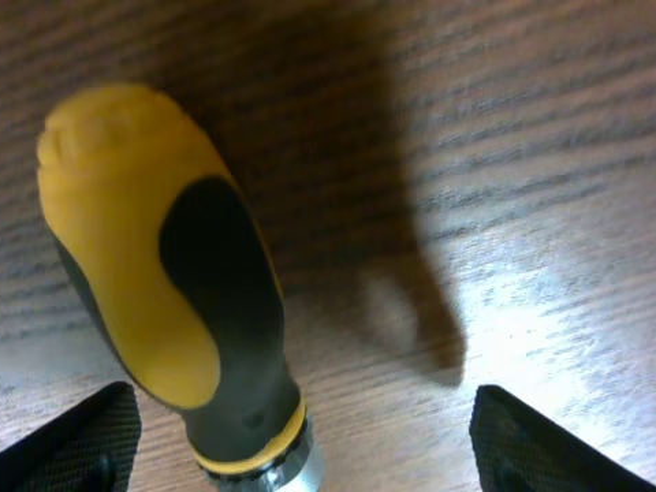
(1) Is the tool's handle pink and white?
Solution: No, the handle is yellow and black.
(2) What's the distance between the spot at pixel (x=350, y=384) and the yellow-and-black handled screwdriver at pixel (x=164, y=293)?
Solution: The distance is about 5.9 cm.
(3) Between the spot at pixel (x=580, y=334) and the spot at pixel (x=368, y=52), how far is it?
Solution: The distance is about 7.8 cm.
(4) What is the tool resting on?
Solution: A brown wood-grain surface.
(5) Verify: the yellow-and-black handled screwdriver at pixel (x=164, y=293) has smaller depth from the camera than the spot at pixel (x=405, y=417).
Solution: yes
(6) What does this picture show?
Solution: A tool with a yellow and black handle, which looks like a screwdriver, lies on a brown wood-grain surface, with two dark gripper fingers at the bottom of the view.
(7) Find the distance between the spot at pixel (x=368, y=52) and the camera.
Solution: About 7.8 cm from the camera.
